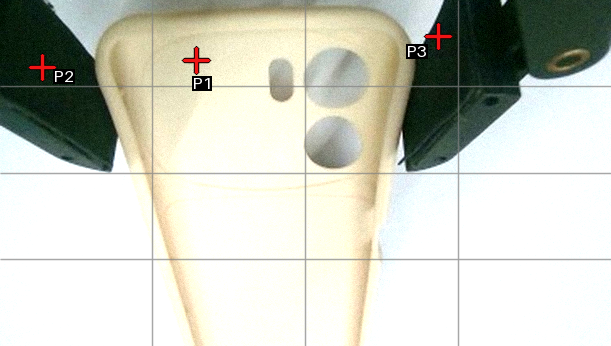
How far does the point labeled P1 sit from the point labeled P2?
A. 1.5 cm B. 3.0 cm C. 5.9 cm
B
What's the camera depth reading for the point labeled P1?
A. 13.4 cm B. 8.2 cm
B
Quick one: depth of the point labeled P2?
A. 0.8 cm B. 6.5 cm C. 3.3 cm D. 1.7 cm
B
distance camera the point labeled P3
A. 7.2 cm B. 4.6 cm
A
